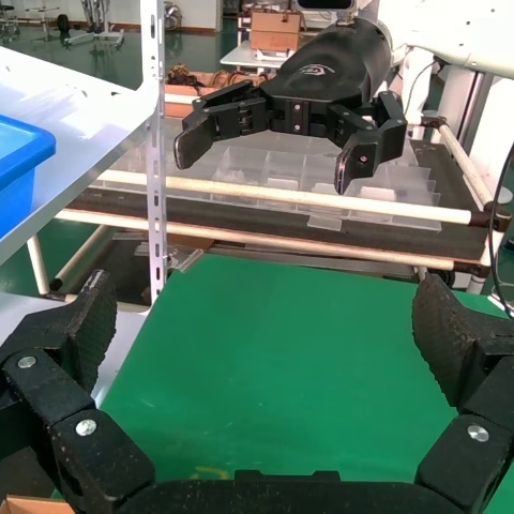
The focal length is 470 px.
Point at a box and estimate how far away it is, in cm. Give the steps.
Location: (273, 26)
Opposite edges: (250, 30), (299, 32)
Apparent span = √((299 - 250)² + (32 - 30)²) = 49 px
True span ≈ 28.2 cm
Distance from the camera = focal length × true span / apparent span = 470 × 28.2 / 49 = 270.5 cm
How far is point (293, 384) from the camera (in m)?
0.59
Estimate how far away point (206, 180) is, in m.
1.05
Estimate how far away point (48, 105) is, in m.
0.55
